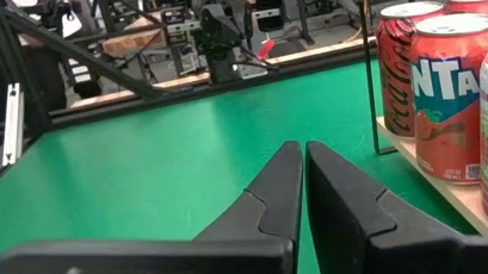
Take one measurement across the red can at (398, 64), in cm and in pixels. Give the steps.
True size ≈ 12.6 cm
Opposite edges: (385, 123), (414, 2)
Apparent size = √((414 - 385)² + (123 - 2)²) = 124 px
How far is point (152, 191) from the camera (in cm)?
49.8
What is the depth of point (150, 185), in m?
0.512
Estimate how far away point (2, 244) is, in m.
0.442
